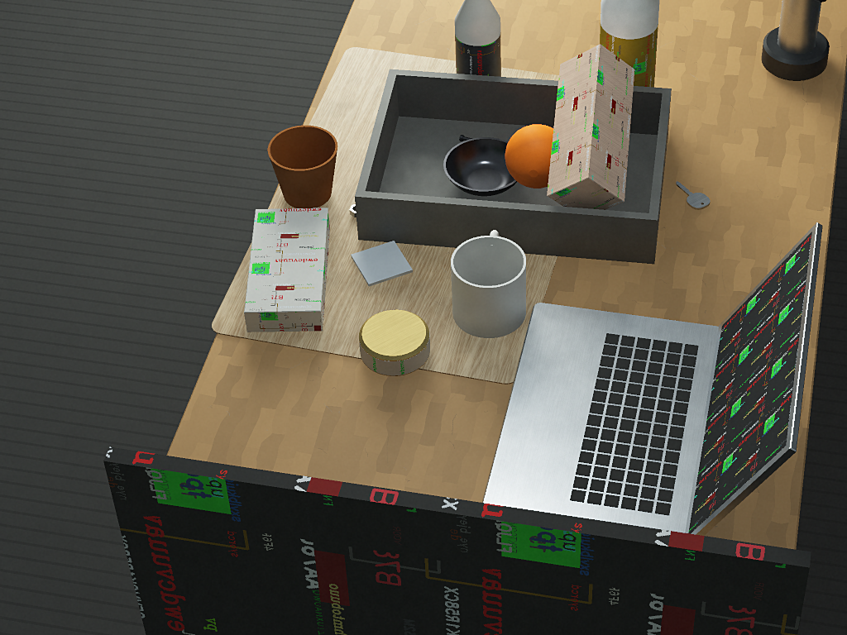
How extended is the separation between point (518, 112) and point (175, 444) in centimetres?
69.6

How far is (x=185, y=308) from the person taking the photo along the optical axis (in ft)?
10.514

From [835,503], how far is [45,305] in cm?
135.5

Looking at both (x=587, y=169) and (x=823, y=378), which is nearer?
(x=587, y=169)

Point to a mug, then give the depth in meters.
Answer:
(489, 302), 2.252 meters

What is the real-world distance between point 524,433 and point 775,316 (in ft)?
1.031

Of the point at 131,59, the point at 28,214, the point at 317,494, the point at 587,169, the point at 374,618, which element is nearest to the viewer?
the point at 317,494

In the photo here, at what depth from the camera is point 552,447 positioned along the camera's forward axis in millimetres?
2155

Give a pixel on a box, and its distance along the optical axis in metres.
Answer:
(288, 270), 2.341 metres

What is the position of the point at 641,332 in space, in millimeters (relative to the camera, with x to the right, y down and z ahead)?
(263, 18, 2277)

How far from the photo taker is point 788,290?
2112 millimetres

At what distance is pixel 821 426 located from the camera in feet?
9.738

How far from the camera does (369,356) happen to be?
2246 mm

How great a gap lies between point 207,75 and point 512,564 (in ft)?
6.218

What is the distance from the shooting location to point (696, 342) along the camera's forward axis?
2.262 meters

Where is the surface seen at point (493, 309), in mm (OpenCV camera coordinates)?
(84, -9, 2262)

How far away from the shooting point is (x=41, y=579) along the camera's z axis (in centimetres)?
281.4

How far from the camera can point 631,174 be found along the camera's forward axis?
8.182ft
